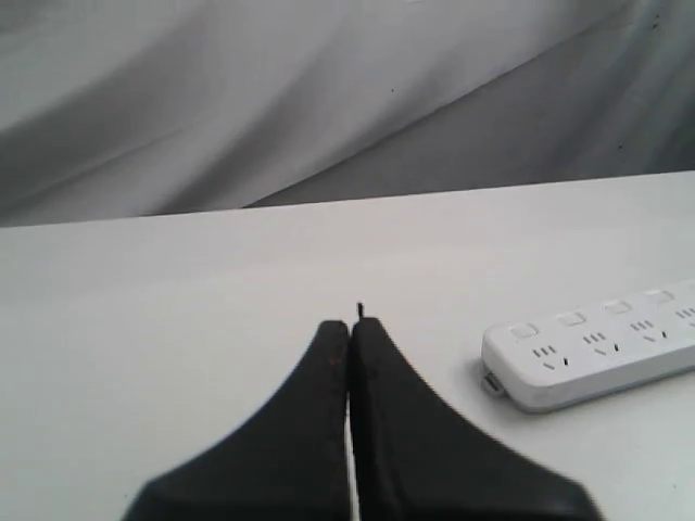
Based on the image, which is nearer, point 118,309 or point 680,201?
point 118,309

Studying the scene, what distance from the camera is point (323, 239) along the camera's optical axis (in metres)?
0.459

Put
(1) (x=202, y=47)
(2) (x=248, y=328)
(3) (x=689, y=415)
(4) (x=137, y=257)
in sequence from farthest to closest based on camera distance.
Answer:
(1) (x=202, y=47)
(4) (x=137, y=257)
(2) (x=248, y=328)
(3) (x=689, y=415)

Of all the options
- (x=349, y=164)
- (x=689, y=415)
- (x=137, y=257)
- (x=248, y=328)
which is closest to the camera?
(x=689, y=415)

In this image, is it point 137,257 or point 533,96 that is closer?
point 137,257

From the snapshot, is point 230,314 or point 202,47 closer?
point 230,314

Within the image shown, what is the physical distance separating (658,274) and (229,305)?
0.314m

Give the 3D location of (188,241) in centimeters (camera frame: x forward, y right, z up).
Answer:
(46.5, -13.6, -0.4)

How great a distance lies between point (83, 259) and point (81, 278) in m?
0.031

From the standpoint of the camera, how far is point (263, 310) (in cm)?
37.2

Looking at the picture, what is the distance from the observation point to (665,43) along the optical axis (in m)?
0.865

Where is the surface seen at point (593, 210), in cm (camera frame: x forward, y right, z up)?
(48.8, 22.5, 2.4)

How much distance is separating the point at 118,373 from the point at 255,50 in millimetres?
372

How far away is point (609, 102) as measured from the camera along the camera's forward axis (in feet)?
2.928

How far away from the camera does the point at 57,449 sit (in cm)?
27.3

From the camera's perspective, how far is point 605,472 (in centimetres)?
25.4

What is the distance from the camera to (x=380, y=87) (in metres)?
0.667

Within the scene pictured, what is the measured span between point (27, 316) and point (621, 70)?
88.5 cm

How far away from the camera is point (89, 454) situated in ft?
0.888

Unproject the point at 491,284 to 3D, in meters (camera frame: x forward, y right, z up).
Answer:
(0.394, 0.107, -0.036)

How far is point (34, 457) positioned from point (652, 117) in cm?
101.0

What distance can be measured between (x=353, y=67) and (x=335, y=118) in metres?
0.063

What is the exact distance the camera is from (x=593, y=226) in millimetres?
463
